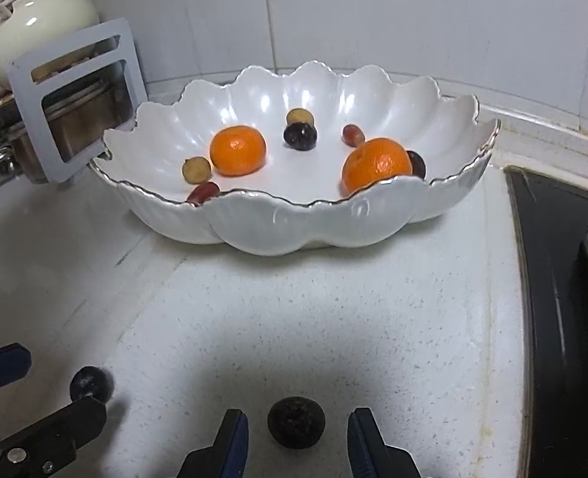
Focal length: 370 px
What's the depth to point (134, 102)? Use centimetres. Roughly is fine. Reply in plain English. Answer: Point (134, 102) sits 44 centimetres from the camera.
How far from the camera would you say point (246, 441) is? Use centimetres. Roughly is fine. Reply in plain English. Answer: Seen from the camera, point (246, 441) lies at a depth of 10 centimetres.
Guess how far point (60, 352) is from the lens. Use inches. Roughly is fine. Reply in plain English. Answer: The camera is separated from point (60, 352) by 7 inches.
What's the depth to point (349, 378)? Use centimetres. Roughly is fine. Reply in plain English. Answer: The camera sees point (349, 378) at a depth of 15 centimetres.
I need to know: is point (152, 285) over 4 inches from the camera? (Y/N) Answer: Y
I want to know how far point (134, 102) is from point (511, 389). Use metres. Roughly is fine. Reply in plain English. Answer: Measured in 3D, the distance from point (134, 102) to point (511, 389) is 0.51 metres.
